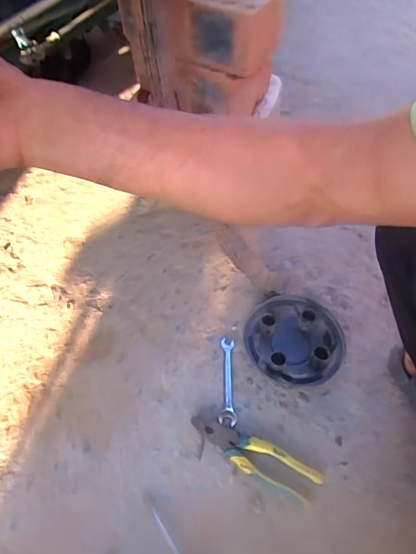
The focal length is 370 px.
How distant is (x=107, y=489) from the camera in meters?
0.53

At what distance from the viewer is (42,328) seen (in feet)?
2.27

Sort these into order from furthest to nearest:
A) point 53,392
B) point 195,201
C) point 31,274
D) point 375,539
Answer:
point 31,274 > point 53,392 > point 375,539 > point 195,201

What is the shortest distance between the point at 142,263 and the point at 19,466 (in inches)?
15.54

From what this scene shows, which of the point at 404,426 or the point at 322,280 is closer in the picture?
the point at 404,426

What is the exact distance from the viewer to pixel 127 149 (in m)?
0.28

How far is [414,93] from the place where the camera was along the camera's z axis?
1216 mm

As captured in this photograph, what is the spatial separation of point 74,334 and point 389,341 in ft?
1.83

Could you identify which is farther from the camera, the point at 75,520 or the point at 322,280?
the point at 322,280

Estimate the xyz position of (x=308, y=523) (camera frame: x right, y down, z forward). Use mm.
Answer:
(129, 314, 485)

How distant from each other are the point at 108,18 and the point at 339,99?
83.6 cm

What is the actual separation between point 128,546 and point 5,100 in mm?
520

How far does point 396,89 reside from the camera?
47.12 inches

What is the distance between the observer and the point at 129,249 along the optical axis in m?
0.78

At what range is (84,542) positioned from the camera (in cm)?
49.3

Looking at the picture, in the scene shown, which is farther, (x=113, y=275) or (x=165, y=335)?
(x=113, y=275)

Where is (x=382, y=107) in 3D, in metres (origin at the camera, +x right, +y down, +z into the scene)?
(0.560, -0.545, 1.183)

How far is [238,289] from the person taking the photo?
72.4 cm

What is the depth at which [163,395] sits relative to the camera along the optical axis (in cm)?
61.4

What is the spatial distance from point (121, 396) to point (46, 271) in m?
0.32

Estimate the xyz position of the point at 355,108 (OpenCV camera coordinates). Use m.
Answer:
(0.462, -0.529, 1.156)

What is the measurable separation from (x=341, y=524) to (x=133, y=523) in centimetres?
27.0

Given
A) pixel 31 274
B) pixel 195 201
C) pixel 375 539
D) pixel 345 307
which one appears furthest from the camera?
pixel 31 274
